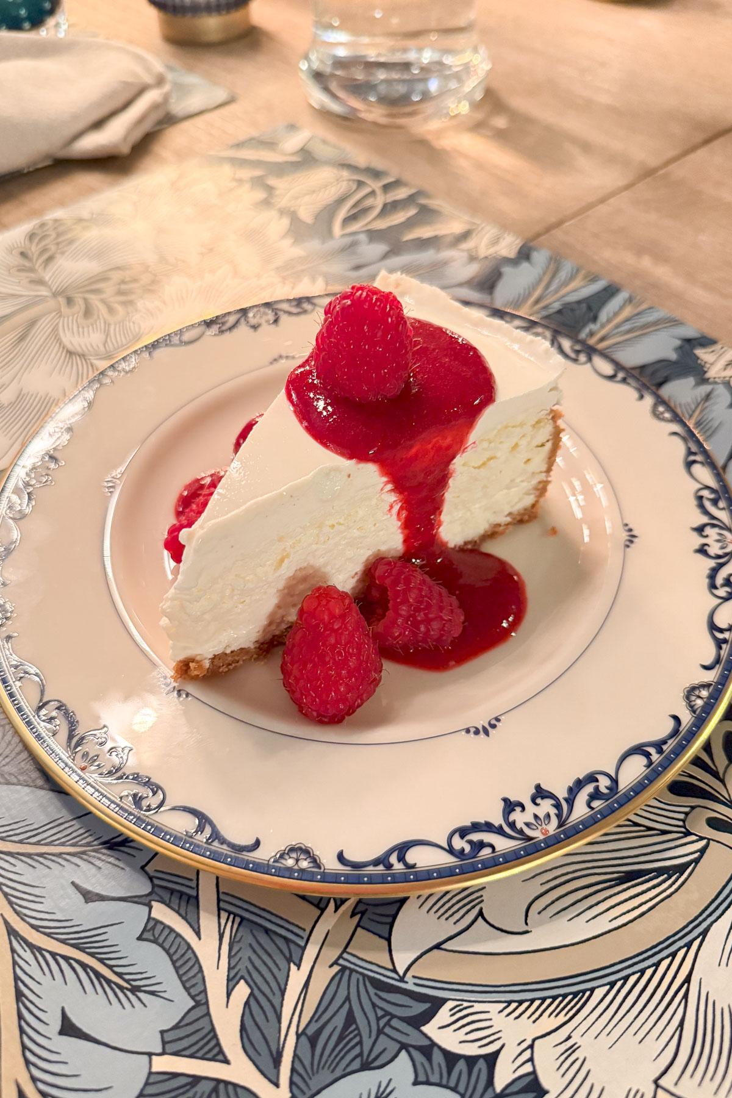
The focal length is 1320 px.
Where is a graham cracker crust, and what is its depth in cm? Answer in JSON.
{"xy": [268, 646], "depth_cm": 29.3}
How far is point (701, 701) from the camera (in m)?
0.255
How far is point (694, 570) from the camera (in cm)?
28.0
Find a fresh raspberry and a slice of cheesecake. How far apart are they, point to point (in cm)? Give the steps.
Fresh raspberry: at (329, 658), depth ≈ 26.2 cm
Slice of cheesecake: at (363, 499), depth ≈ 28.8 cm
Offset across the image ≈ 3.3 cm
Depth offset = 28.8 - 26.2 = 2.6 cm
Straight-line distance = sqrt(offset across the image^2 + depth offset^2) = sqrt(3.3^2 + 2.6^2) = 4.2 cm
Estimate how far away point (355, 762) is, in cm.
25.4
